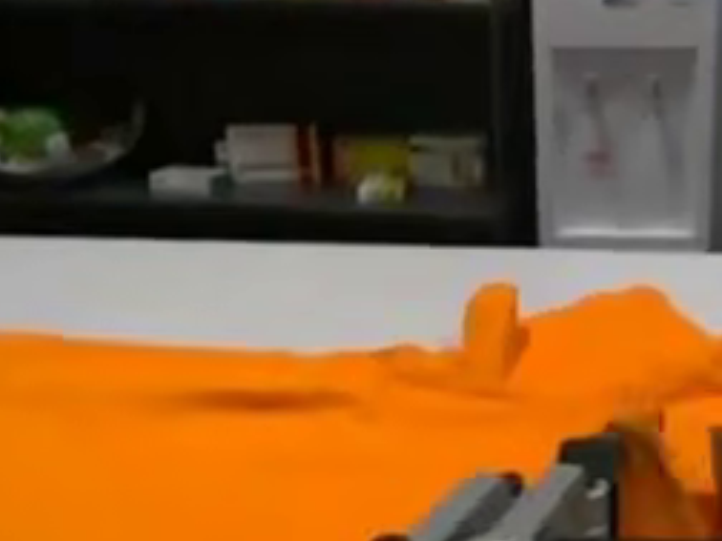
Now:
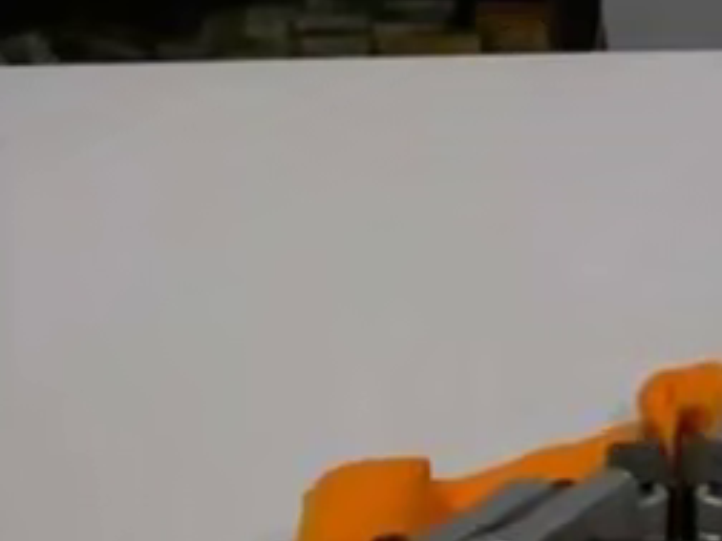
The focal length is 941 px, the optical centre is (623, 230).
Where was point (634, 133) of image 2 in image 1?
[572, 287]
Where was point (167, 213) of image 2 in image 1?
[284, 314]
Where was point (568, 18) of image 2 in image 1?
hidden
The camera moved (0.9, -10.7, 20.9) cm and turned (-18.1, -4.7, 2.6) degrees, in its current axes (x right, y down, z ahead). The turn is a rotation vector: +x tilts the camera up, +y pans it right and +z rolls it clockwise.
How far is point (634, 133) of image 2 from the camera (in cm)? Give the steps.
In image 1: (572, 287)
Lens distortion: small
With the camera's turn undone = (572, 287) rotated by (18.1, 4.7, -2.6) degrees = (645, -15)
Parallax in y = -15 - 133 = -148 px
Pixels from centre = -15 - 230 = -245 px
Depth = (focal length * move down - pixels from centre * move ahead) / parallax = (941 * (-10.7) - (-245) * 20.9) / (-148) = (-10068.7 - (-5120.5)) / (-148) = -4948.2 / (-148) = 33.4 cm
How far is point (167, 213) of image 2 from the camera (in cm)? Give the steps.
In image 1: (284, 314)
Lens distortion: small
With the camera's turn undone = (284, 314) rotated by (18.1, 4.7, -2.6) degrees = (361, 28)
Parallax in x = 361 - 167 = 194 px
Pixels from centre = 361 - 623 = -262 px
Depth = (focal length * move right - pixels from centre * move ahead) / parallax = (941 * 0.9 - (-262) * 20.9) / 194 = (846.9 - (-5475.8)) / 194 = 6322.7 / 194 = 32.6 cm
